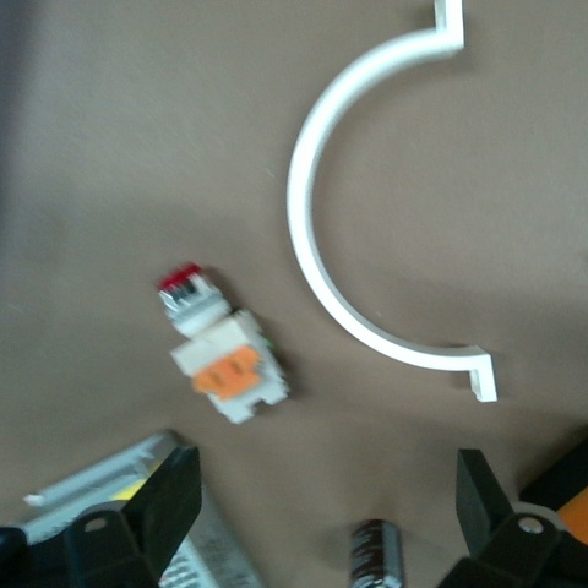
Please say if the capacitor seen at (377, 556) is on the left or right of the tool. Right
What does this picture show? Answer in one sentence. A white C-shaped piece, a small white and orange component with a red top, a dark cylinder and a partly visible grey device lie on a brownish surface, with black gripper jaws at the bottom edge.
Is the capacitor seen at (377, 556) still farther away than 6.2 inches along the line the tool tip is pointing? No
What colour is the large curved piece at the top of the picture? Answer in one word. White
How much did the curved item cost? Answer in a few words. Can't tell from the photo.
